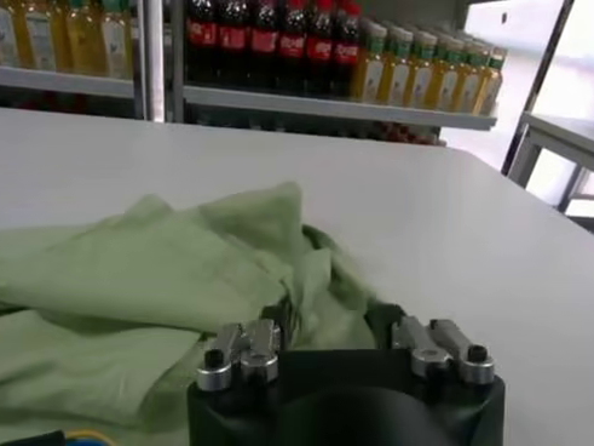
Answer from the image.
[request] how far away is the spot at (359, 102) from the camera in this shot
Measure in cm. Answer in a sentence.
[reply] Its depth is about 106.1 centimeters.
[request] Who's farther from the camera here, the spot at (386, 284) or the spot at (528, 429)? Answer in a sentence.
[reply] It would be the spot at (386, 284).
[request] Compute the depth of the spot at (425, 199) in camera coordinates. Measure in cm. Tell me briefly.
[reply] Roughly 39.9 centimeters from the viewpoint.
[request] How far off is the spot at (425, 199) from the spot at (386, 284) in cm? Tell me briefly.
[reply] Somewhere around 16.5 centimeters.
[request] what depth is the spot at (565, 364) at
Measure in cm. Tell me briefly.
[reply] Roughly 21.7 centimeters from the viewpoint.
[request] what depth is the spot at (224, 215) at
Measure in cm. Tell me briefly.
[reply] 26.3 centimeters from the camera.
